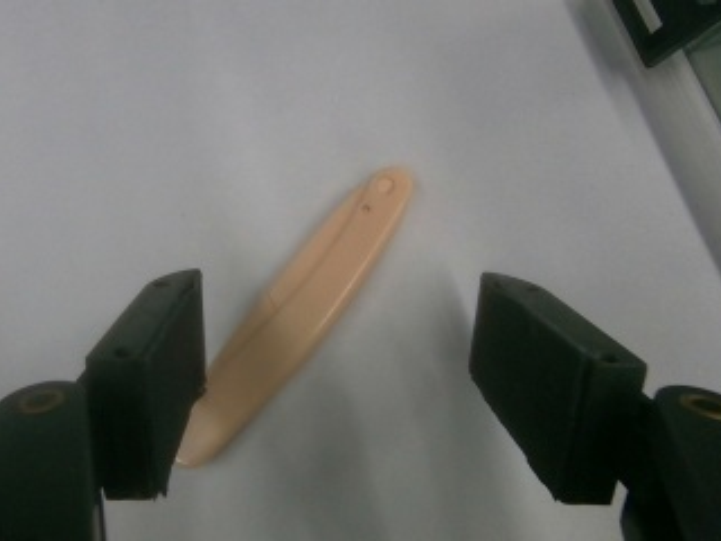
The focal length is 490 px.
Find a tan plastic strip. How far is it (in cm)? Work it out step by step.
Location: (296, 309)
Opposite edges: (180, 466), (402, 170)
Span in the image = sqrt((402 - 180)**2 + (466 - 170)**2) = 370 px
Physical span ~ 8.4 cm
Distance = focal length * physical span / span in the image = 490 * 8.4 / 370 = 11.1 cm
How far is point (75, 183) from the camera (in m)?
0.12
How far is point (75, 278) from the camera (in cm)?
12.0
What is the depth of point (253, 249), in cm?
11.9
